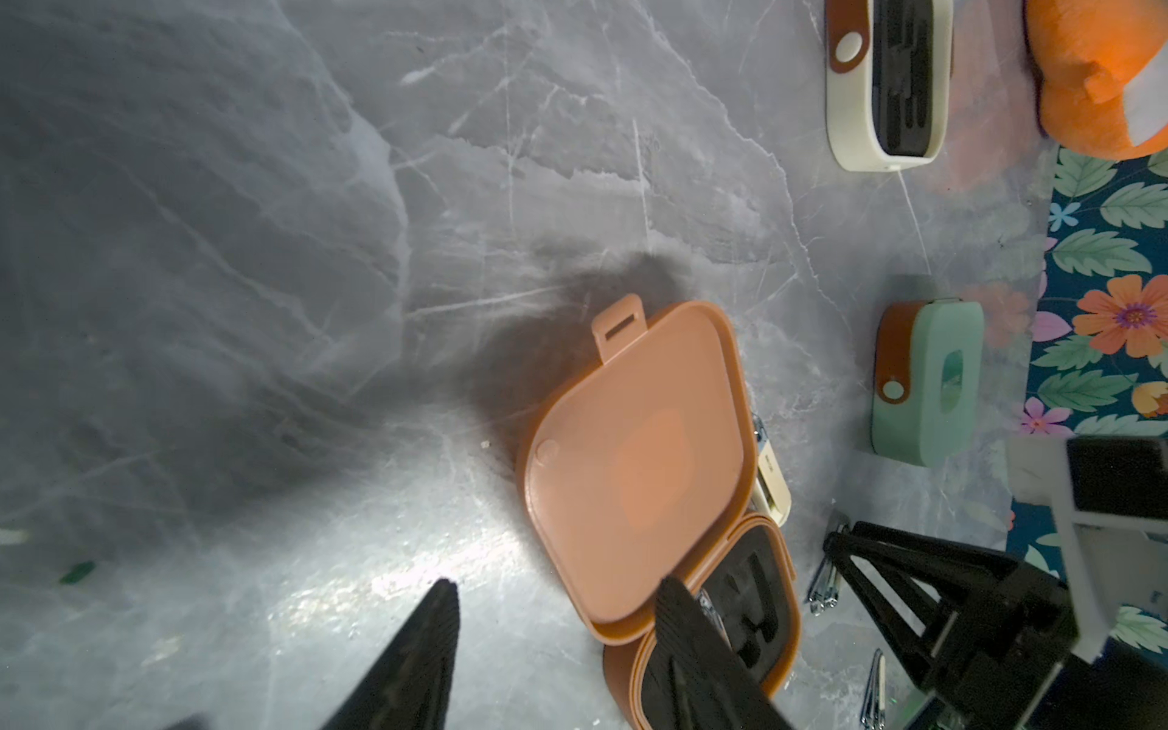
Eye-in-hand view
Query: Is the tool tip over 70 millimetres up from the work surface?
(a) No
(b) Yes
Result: a
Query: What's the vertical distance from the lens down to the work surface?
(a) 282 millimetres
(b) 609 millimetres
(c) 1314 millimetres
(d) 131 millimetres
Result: d
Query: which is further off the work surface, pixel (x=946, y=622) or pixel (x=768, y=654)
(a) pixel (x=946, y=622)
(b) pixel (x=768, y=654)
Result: a
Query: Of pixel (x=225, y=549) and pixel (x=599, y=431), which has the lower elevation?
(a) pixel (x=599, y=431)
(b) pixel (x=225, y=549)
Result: b
